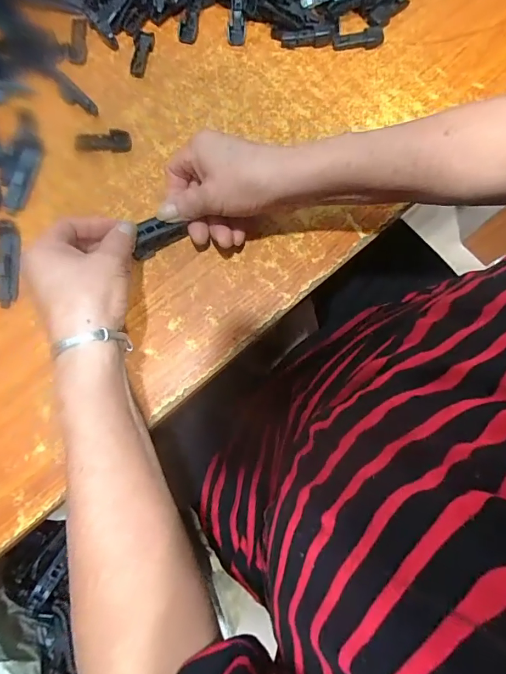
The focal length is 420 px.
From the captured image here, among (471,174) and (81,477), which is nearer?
(81,477)

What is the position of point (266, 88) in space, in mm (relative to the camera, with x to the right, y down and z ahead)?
(14, -251, 411)

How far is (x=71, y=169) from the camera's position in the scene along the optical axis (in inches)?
15.31

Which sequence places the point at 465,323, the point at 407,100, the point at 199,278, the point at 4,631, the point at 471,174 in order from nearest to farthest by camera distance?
the point at 465,323
the point at 471,174
the point at 199,278
the point at 407,100
the point at 4,631

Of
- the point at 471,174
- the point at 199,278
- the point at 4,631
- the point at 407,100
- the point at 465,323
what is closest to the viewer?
the point at 465,323

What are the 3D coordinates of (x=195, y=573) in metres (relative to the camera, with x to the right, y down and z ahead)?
(-0.034, 0.138, 0.259)

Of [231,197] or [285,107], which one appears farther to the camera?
[285,107]

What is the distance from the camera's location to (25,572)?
0.578m

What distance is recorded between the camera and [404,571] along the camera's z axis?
0.508 ft

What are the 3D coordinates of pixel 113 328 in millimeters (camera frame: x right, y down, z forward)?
(-91, -6, 276)

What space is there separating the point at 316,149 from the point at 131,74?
0.241m

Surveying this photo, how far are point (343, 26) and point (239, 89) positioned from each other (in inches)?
5.39

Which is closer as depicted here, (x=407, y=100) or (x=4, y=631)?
(x=407, y=100)

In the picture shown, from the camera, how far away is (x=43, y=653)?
0.506 m

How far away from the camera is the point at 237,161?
0.303m

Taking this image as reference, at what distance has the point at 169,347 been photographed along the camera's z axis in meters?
0.360

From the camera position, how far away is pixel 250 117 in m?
0.405

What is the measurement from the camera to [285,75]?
0.414 meters

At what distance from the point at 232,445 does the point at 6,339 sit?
0.746ft

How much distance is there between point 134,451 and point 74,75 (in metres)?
0.375

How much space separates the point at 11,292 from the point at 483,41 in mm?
533

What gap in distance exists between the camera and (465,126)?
27.2 centimetres

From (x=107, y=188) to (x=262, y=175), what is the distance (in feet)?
0.557
